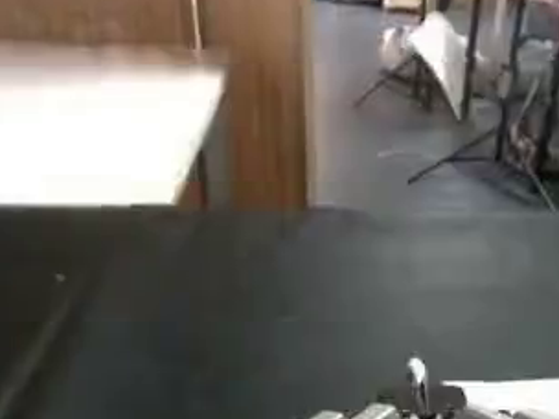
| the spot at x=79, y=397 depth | 0.366 meters |
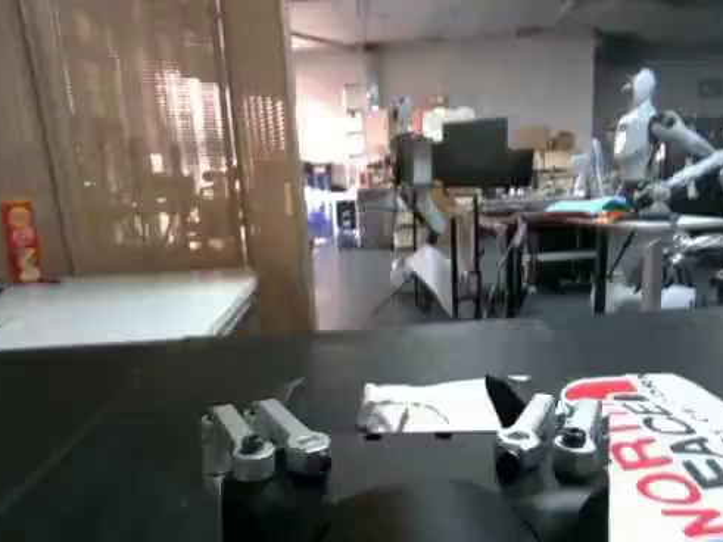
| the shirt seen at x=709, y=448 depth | 0.344 meters |
